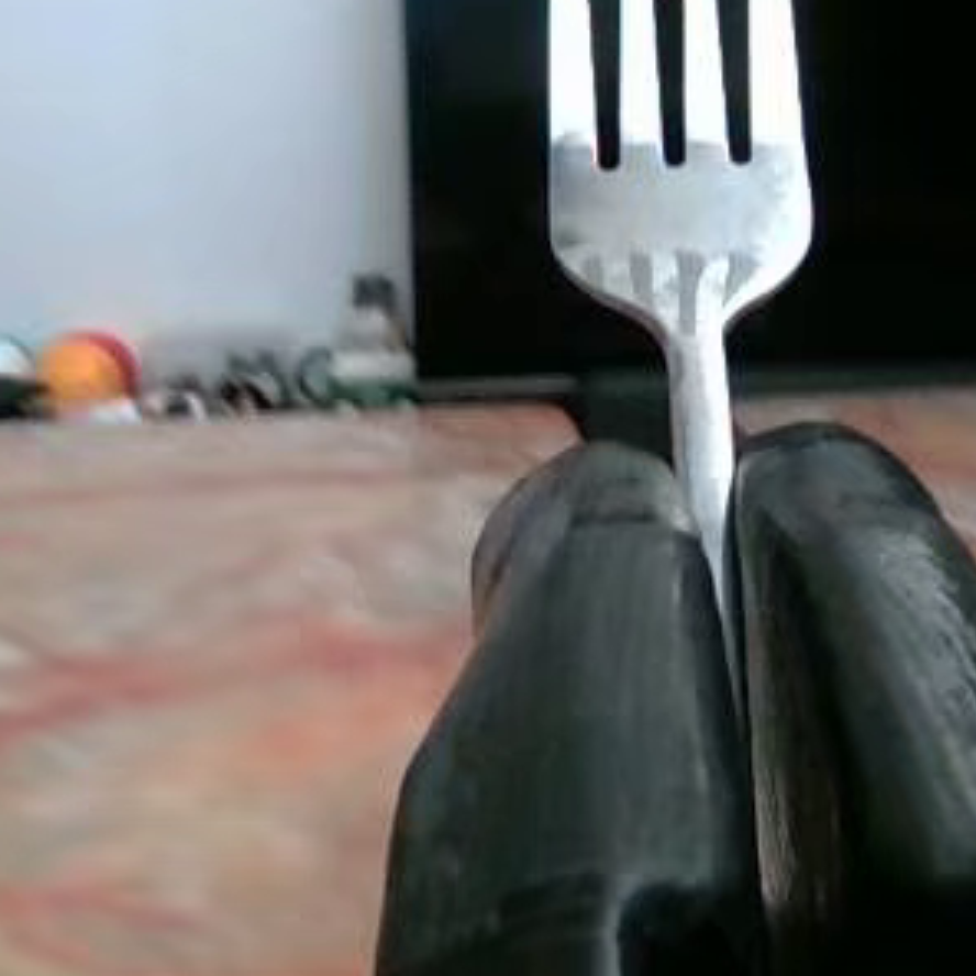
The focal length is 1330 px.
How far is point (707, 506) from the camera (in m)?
0.10
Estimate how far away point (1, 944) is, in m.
0.37
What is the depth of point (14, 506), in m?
0.77
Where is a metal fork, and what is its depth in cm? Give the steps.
Location: (684, 242)
Edges: (550, 214), (807, 203)
Span in the image = √((807 − 550)² + (214 − 203)²) = 257 px
Actual span ≈ 2.2 cm
Depth = focal length × actual span ÷ span in the image = 1330 × 2.2 ÷ 257 = 11.4 cm
